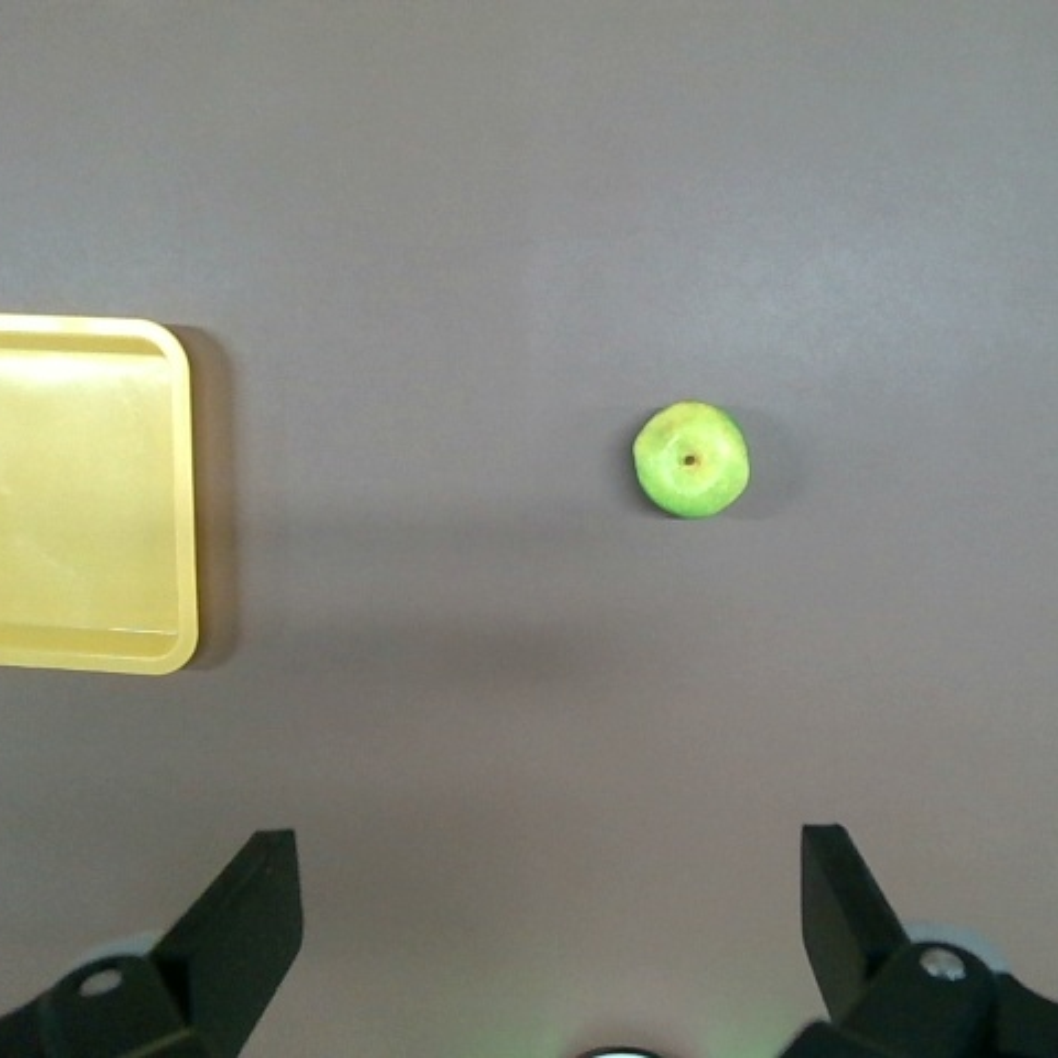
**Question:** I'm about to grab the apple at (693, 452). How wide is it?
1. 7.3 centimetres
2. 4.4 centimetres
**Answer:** 1

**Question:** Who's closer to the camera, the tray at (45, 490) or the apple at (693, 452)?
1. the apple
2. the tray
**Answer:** 1

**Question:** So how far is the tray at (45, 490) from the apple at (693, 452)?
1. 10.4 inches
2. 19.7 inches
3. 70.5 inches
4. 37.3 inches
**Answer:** 2

